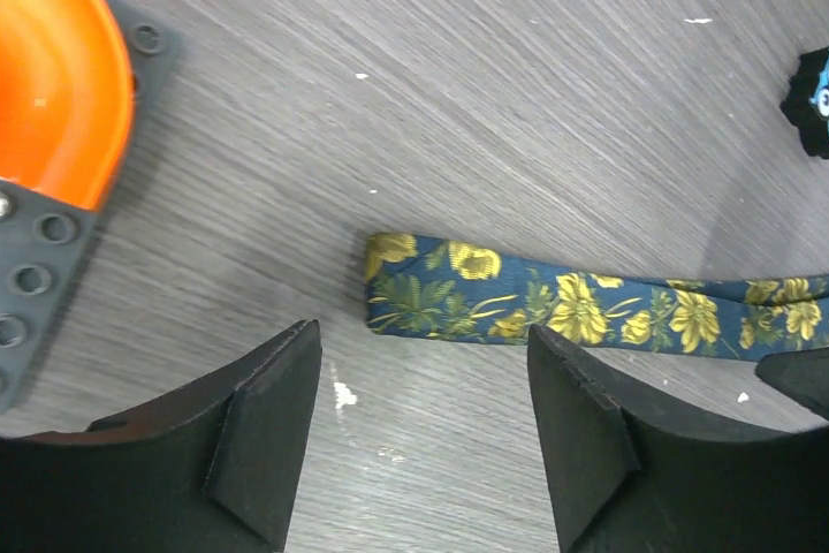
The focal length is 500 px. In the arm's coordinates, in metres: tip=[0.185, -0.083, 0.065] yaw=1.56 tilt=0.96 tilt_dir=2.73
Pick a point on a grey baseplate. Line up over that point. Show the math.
Grey baseplate: pixel (18, 236)
Where the gripper would land: (372, 327)
Gap right in the picture ≈ -0.105 m
Gap up in the picture ≈ 0.031 m
Picture right, in the arm's axes = (cos(yaw), sin(yaw)) = (cos(1.56), sin(1.56)) = (0.011, 1.000)
Picture up, in the arm's axes = (-sin(yaw), cos(yaw)) = (-1.000, 0.011)
Move = gap right × picture right + gap up × picture up = -0.105 × (0.011, 1.000) + 0.031 × (-1.000, 0.011) = (-0.032, -0.105) m
Goal = tip + move = (0.185, -0.083) + (-0.032, -0.105) = (0.153, -0.188) m
Distance to move = √((-0.032)² + (-0.105)²) = 0.110 m
Lined up before moving (within 0.02 m)? 0.110 ≥ 0.02, so no
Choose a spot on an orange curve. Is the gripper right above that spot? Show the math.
Orange curve: pixel (45, 121)
Where the gripper would land: (372, 327)
Gap right in the picture ≈ -0.097 m
Gap up in the picture ≈ 0.061 m
Picture right, in the arm's axes = (cos(yaw), sin(yaw)) = (cos(1.56), sin(1.56)) = (0.011, 1.000)
Picture up, in the arm's axes = (-sin(yaw), cos(yaw)) = (-1.000, 0.011)
Move = gap right × picture right + gap up × picture up = -0.097 × (0.011, 1.000) + 0.061 × (-1.000, 0.011) = (-0.062, -0.096) m
Goal = tip + move = (0.185, -0.083) + (-0.062, -0.096) = (0.123, -0.179) m
Distance to move = √((-0.062)² + (-0.096)²) = 0.114 m
Lined up (within 0.02 m)? 0.114 ≥ 0.02, so no
